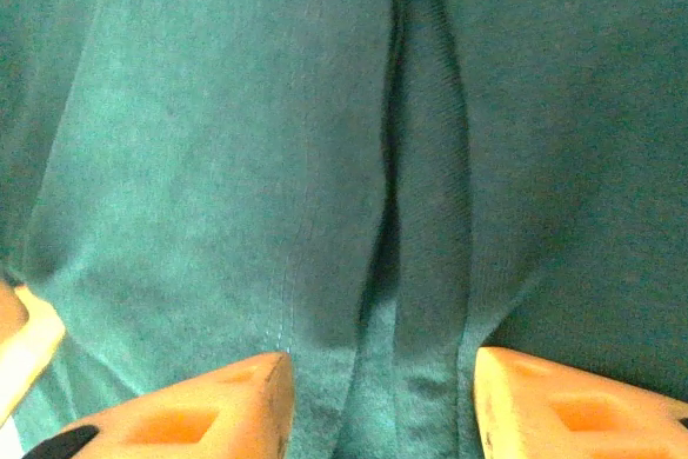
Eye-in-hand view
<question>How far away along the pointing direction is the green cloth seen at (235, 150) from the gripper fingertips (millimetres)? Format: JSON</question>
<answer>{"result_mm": 33}</answer>
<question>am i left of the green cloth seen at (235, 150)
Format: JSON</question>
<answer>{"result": false}</answer>
